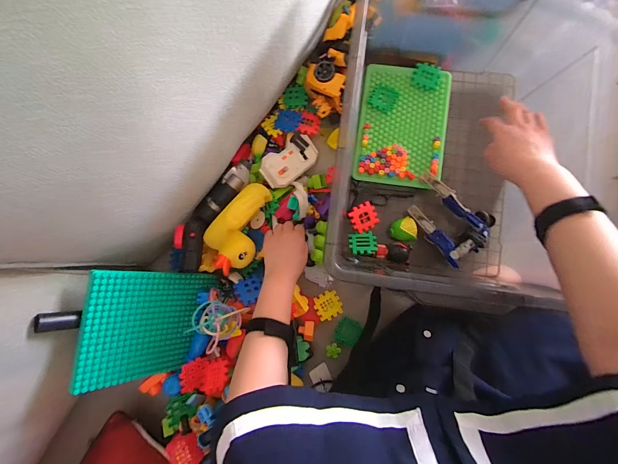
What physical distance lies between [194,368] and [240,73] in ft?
1.623

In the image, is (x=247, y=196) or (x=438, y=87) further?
(x=438, y=87)

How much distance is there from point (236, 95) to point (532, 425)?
533 mm

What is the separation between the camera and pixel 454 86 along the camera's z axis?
2.129 feet

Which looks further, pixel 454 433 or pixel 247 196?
pixel 247 196

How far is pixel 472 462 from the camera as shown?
0.255 m

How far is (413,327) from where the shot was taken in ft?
1.792

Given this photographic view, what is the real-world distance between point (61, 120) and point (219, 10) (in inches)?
8.18

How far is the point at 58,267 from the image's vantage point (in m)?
0.429

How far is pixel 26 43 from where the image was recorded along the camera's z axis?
23.4cm

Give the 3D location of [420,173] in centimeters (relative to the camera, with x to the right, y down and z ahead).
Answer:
(22.1, -11.7, 60.3)

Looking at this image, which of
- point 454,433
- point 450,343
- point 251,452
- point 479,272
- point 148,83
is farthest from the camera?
point 479,272

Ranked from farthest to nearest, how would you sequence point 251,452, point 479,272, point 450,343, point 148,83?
point 479,272
point 450,343
point 148,83
point 251,452

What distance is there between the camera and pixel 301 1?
1.539 feet

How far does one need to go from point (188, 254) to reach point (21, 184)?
0.250m

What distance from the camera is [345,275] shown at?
1.285 ft

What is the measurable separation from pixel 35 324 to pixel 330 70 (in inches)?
24.21

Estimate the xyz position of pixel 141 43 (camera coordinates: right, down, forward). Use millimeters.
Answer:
(-166, -187, 299)

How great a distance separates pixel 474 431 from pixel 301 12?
0.600 m

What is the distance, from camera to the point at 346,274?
0.391 meters

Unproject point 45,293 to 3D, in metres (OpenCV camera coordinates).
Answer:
(-0.380, 0.089, 0.438)

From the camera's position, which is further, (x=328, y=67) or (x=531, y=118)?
(x=328, y=67)

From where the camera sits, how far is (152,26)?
0.986 feet
